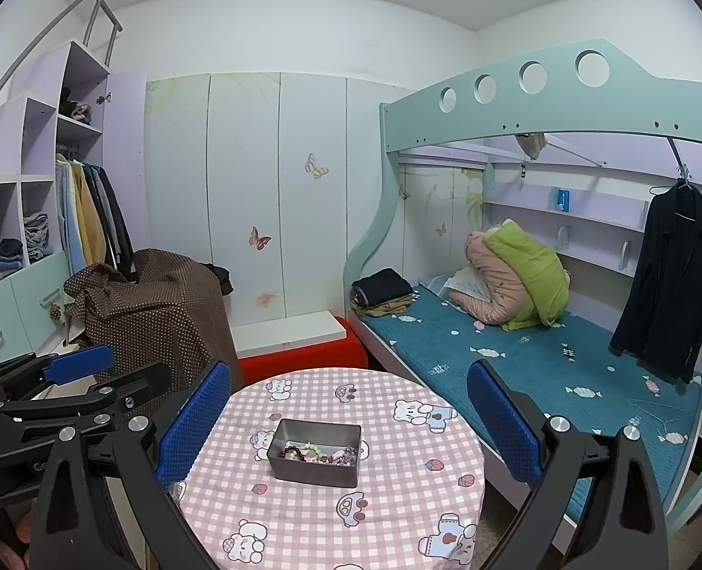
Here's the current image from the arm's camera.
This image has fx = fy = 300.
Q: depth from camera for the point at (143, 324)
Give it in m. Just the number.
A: 0.76
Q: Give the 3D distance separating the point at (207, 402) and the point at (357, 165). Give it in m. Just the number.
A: 1.72
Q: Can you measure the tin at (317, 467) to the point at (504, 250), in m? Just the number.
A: 1.44
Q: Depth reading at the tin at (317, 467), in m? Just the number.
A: 0.39
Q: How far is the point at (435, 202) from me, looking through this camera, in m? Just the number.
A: 1.90
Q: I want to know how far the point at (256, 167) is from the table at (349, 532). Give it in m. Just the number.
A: 1.58
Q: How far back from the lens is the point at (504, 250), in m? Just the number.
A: 1.44
